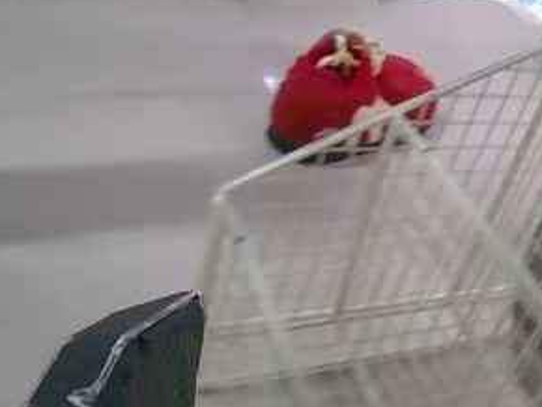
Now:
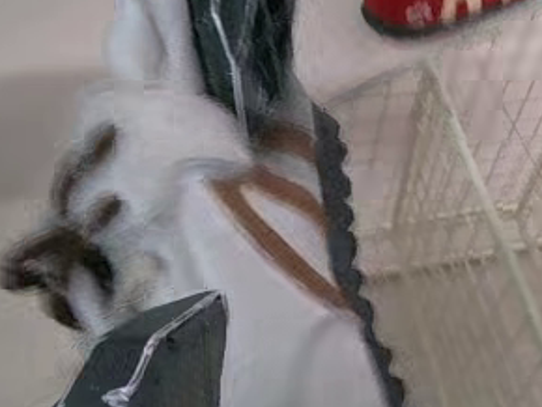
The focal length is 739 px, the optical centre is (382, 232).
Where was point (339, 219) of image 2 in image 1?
moved
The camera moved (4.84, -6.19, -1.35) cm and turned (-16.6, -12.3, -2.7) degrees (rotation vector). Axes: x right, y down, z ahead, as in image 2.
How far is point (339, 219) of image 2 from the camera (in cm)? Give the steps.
Same point in image 1: it moved, so can't triangulate
Depth by eye ~ 18.1 cm
